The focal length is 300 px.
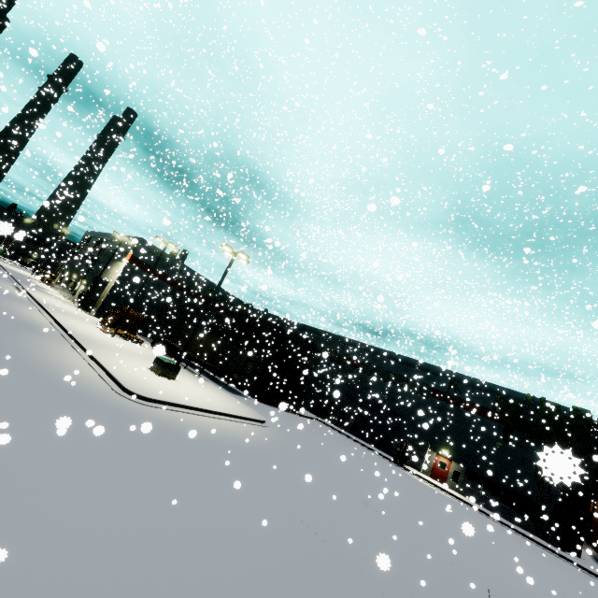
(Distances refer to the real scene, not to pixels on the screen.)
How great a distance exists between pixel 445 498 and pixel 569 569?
7634 mm

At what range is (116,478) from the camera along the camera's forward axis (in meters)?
7.44

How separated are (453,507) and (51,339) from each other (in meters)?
29.5

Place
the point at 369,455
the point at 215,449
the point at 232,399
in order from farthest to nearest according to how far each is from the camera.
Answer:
the point at 369,455, the point at 232,399, the point at 215,449

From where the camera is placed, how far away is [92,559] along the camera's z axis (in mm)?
5012

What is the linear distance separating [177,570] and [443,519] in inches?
704

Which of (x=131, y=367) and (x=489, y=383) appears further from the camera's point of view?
(x=489, y=383)

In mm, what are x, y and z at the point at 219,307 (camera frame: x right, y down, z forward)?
(-12842, 1427, 48062)

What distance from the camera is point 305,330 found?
1786 inches

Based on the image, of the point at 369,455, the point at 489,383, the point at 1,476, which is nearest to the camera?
the point at 1,476

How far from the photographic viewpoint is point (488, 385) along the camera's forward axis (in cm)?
3020

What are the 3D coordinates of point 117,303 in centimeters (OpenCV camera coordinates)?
(-2232, 52, 3672)

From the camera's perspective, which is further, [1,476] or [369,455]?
[369,455]

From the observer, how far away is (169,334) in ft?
120

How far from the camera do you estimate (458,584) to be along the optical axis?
1021 centimetres

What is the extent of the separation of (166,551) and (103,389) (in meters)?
9.68

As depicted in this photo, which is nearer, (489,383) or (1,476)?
(1,476)

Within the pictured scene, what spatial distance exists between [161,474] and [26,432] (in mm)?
3549

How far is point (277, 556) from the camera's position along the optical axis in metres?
7.31

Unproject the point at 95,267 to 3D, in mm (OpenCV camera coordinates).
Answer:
(-28568, -4400, 42031)

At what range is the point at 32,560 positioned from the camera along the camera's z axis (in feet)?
14.9

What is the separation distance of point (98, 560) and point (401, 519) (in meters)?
13.7

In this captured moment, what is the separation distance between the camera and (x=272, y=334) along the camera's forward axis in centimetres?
3731
